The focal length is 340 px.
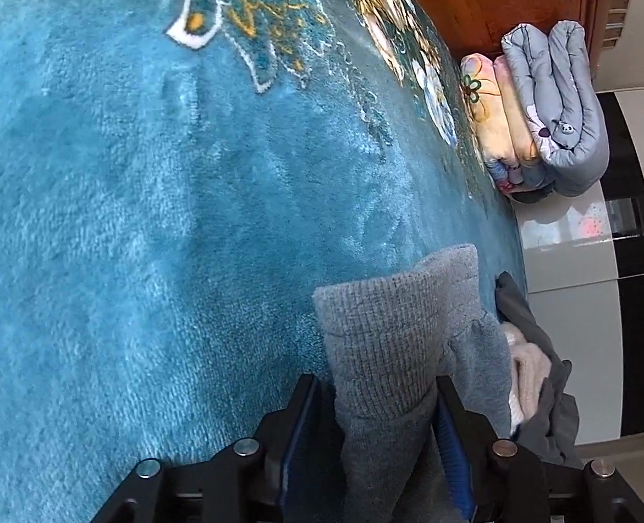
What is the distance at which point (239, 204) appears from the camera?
11.3 cm

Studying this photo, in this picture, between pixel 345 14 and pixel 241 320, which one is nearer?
pixel 241 320

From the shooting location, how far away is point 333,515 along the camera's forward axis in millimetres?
114

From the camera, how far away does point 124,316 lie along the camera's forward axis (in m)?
0.074

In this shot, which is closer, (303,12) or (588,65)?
(303,12)

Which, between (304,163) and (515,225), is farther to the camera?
(515,225)

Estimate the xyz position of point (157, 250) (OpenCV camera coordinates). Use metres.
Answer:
(-0.045, -0.004, 0.085)

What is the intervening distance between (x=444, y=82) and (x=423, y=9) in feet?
0.854

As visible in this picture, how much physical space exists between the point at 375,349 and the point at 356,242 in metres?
0.089

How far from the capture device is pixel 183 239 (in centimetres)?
9.3

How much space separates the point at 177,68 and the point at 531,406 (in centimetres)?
51.3

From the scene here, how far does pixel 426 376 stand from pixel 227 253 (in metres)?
0.075

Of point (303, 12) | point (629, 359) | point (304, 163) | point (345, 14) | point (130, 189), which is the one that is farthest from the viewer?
point (629, 359)

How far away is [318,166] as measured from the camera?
0.531ft

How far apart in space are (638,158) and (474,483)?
6.997 feet

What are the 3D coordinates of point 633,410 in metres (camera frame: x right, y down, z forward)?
(1.866, 0.870, 1.236)

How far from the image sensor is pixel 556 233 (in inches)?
60.29

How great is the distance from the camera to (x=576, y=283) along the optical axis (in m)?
1.482

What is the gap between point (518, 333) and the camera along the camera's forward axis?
49.3cm

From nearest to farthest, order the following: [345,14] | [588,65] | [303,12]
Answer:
[303,12]
[345,14]
[588,65]

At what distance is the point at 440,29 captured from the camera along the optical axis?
740 mm

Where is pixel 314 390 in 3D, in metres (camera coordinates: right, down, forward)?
(-0.003, 0.041, 0.104)

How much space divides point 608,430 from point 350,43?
238.1 cm
